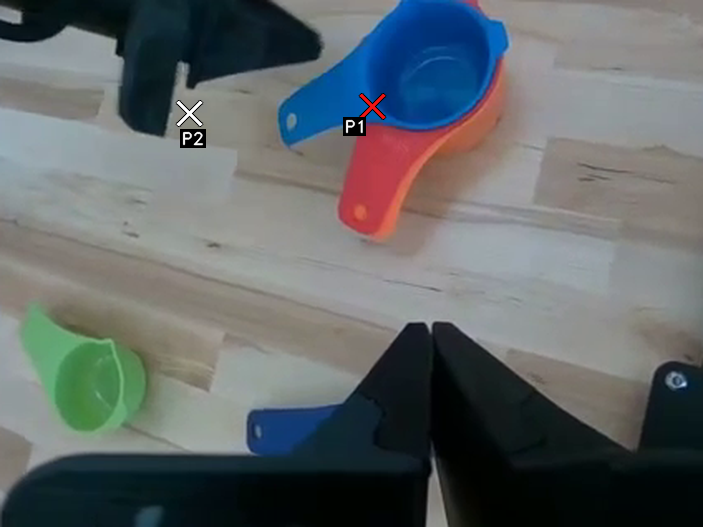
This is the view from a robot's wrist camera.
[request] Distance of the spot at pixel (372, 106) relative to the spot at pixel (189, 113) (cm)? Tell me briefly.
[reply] Somewhere around 19.4 centimetres.
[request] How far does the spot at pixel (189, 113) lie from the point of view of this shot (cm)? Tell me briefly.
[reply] Its depth is about 42.9 centimetres.
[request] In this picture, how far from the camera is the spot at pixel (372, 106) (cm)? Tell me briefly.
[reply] Somewhere near 29.8 centimetres.
